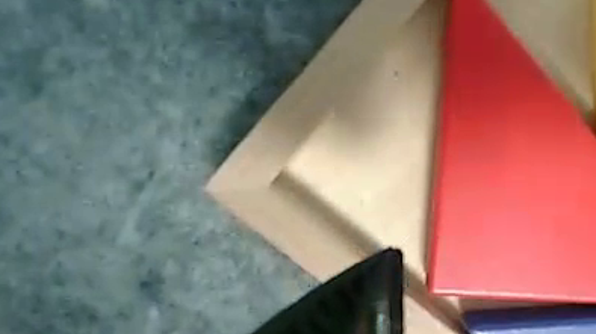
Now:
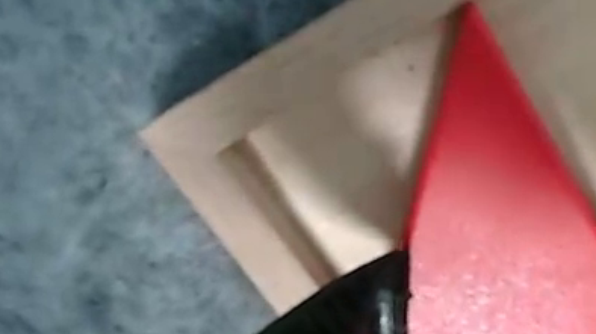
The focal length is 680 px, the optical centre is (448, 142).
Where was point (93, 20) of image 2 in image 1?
[133, 36]
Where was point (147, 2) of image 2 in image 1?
[176, 16]
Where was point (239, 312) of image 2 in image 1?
[274, 276]
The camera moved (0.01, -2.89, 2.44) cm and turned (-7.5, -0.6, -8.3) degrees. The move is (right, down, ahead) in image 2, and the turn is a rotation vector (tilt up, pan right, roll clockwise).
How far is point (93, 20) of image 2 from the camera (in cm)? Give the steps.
In image 1: (133, 36)
Lens distortion: small
Without the rotation = (133, 36) rotated by (7.5, 0.6, 8.3) degrees = (157, -102)
Disparity in y = -102 − 20 = -122 px
Pixels from centre = -102 − 142 = -244 px
Depth = (focal length × move down − pixels from centre × move ahead) / disparity = (680 × (-2.89) − (-244) × 2.44) / (-122) = (-1965.2 − (-595.36)) / (-122) = -1369.84 / (-122) = 11.2 cm
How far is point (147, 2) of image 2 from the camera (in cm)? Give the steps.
In image 1: (176, 16)
Lens distortion: small
Without the rotation = (176, 16) rotated by (7.5, 0.6, 8.3) degrees = (202, -117)
Disparity in y = -117 − 2 = -119 px
Pixels from centre = -117 − 142 = -259 px
Depth = (focal length × move down − pixels from centre × move ahead) / disparity = (680 × (-2.89) − (-259) × 2.44) / (-119) = (-1965.2 − (-631.96)) / (-119) = -1333.24 / (-119) = 11.2 cm
